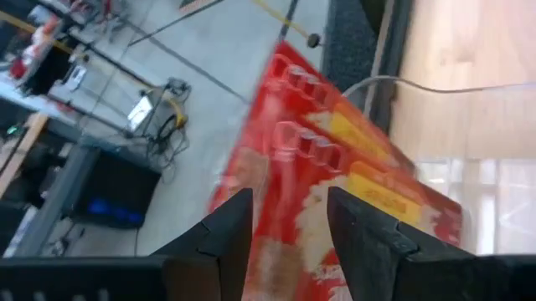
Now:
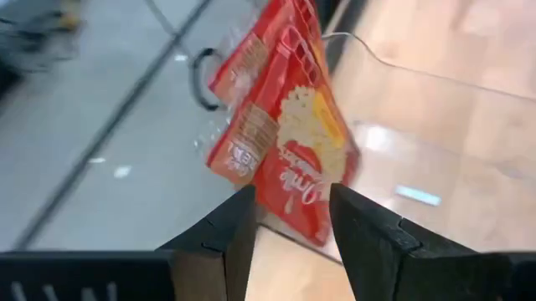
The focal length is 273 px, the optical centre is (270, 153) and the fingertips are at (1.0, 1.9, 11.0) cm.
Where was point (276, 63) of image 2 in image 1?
[279, 172]
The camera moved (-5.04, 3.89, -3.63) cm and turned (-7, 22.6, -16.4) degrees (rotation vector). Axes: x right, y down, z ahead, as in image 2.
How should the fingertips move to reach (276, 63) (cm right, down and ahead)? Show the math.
Same point in image 1: (279, 172)
Lens distortion: small
With the camera's turn undone = (279, 172) rotated by (7, -22.6, 16.4) degrees = (167, 124)
Shift in x = 167 - 276 = -109 px
Pixels from centre = 167 - 270 = -103 px
Depth = (focal length * move right - pixels from centre * move ahead) / shift = (273 * (-5.04) - (-103) * (-3.63)) / (-109) = (-1375.92 - 373.89) / (-109) = -1749.81 / (-109) = 16.1 cm
Right of the camera = (x - centre x) * depth / focal length = (276 - 270) * 16.1 / 273 = 0.4 cm
Down from the camera = (y - centre y) * depth / focal length = (63 - 153) * 16.1 / 273 = -5.3 cm
Offset = (right, down, depth) - fingertips = (0.4, -5.3, 16.1) - (1.0, 1.9, 11.0) = (-0.6, -7.2, 5.1) cm
Between the fingers? no
